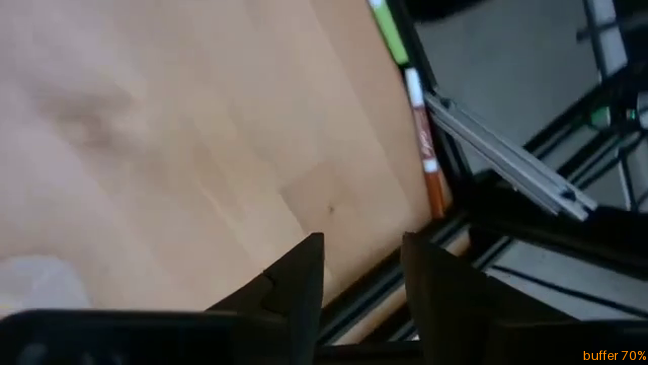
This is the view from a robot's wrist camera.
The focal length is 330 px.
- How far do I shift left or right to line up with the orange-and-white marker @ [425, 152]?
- 3.1 inches to the right or so.
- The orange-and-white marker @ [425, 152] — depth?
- 11.8 inches.
